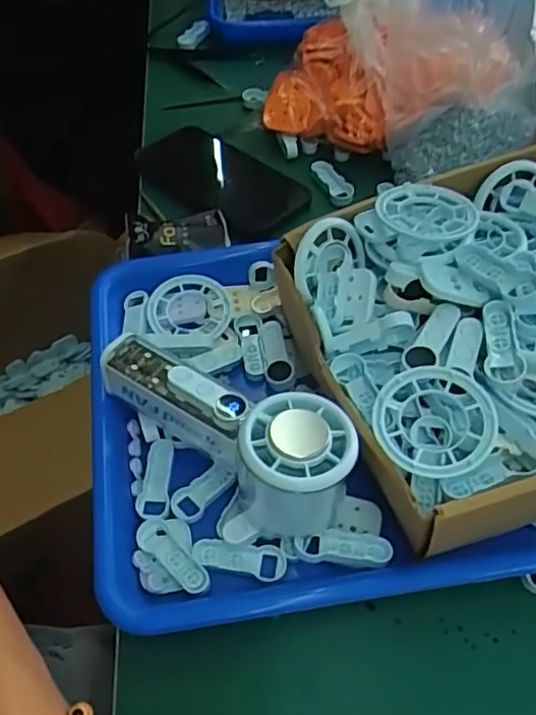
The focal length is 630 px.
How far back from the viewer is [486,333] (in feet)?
1.097

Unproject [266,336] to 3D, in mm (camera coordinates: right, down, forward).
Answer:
(-1, -14, 418)

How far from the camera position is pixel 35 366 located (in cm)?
88.2

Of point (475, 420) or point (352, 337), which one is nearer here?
point (475, 420)

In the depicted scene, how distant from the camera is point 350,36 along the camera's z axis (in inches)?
20.44

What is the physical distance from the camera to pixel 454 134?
502mm

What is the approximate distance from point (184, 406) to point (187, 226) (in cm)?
17.3

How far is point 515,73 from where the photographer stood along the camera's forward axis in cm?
47.8

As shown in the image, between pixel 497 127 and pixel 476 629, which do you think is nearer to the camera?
pixel 476 629

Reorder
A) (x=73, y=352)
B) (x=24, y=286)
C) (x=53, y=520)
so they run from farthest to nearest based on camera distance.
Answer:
(x=73, y=352) → (x=24, y=286) → (x=53, y=520)

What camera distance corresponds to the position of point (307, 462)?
0.295 m

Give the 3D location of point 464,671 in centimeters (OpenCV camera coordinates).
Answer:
(9.7, 15.6, 31.4)

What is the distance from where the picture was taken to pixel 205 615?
304 mm

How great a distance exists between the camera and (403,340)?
1.148ft

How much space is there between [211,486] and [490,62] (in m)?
0.366

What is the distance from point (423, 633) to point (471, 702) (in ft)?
0.119

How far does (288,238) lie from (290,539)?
173 millimetres

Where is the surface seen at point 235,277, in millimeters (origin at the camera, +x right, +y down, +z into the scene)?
(-24, -57, 445)

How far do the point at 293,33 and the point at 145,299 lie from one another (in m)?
0.335

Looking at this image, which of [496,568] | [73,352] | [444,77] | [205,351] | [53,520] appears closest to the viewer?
[496,568]

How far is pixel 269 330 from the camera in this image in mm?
419

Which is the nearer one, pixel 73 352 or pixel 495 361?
pixel 495 361

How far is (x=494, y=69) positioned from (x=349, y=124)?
0.358 ft
